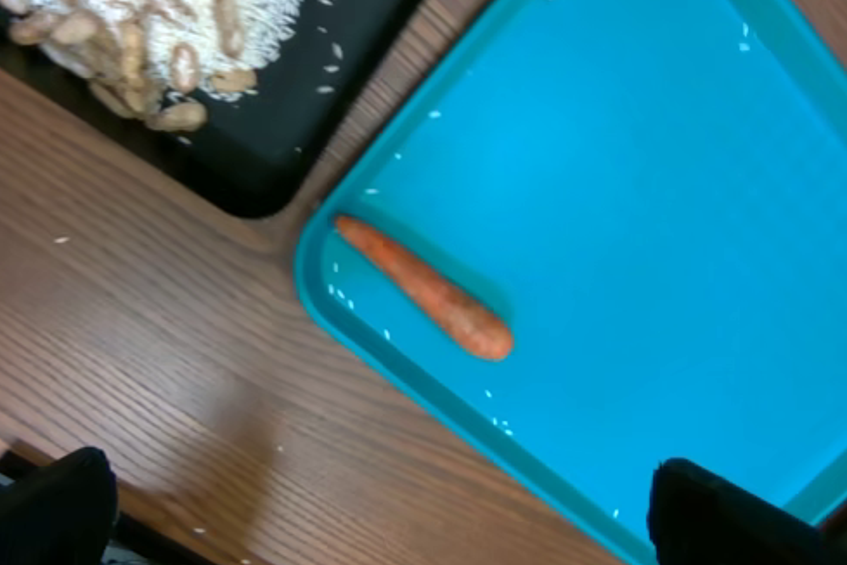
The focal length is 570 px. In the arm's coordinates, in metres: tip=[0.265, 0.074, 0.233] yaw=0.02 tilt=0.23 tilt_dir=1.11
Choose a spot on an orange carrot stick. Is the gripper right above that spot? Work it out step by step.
Orange carrot stick: at (461, 316)
Going straight down, the gripper lands at: (339, 235)
Offset right in the picture ≈ 0.066 m
Offset up in the picture ≈ -0.041 m
Picture right, in the arm's axes = (cos(yaw), sin(yaw)) = (cos(0.02), sin(0.02)) = (1.000, 0.020)
Picture up, in the arm's axes = (-sin(yaw), cos(yaw)) = (-0.020, 1.000)
Move = offset right * picture right + offset up * picture up = 0.066 * (1.000, 0.020) + (-0.041) * (-0.020, 1.000) = (0.067, -0.040) m
Target = tip + move = (0.265, 0.074) + (0.067, -0.040) = (0.332, 0.034) m
Length of the move = sqrt(0.067^2 + (-0.040)^2) = 0.078 m
Lined up (within 0.02 m)? 0.078 >= 0.02, so no
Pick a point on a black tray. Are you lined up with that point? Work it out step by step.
Black tray: at (246, 158)
Going straight down, the gripper lands at: (339, 235)
Offset right in the picture ≈ -0.050 m
Offset up in the picture ≈ 0.044 m
Picture right, in the arm's axes = (cos(yaw), sin(yaw)) = (cos(0.02), sin(0.02)) = (1.000, 0.020)
Picture up, in the arm's axes = (-sin(yaw), cos(yaw)) = (-0.020, 1.000)
Move = offset right * picture right + offset up * picture up = -0.050 * (1.000, 0.020) + 0.044 * (-0.020, 1.000) = (-0.051, 0.043) m
Target = tip + move = (0.265, 0.074) + (-0.051, 0.043) = (0.214, 0.117) m
Length of the move = sqrt((-0.051)^2 + 0.043^2) = 0.067 m
Lined up (within 0.02 m)? 0.067 >= 0.02, so no
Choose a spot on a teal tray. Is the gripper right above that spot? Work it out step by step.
Teal tray: at (638, 167)
Going straight down, the gripper lands at: (339, 235)
Offset right in the picture ≈ 0.175 m
Offset up in the picture ≈ 0.040 m
Picture right, in the arm's axes = (cos(yaw), sin(yaw)) = (cos(0.02), sin(0.02)) = (1.000, 0.020)
Picture up, in the arm's axes = (-sin(yaw), cos(yaw)) = (-0.020, 1.000)
Move = offset right * picture right + offset up * picture up = 0.175 * (1.000, 0.020) + 0.040 * (-0.020, 1.000) = (0.174, 0.043) m
Target = tip + move = (0.265, 0.074) + (0.174, 0.043) = (0.439, 0.117) m
Length of the move = sqrt(0.174^2 + 0.043^2) = 0.179 m
Lined up (within 0.02 m)? 0.179 >= 0.02, so no
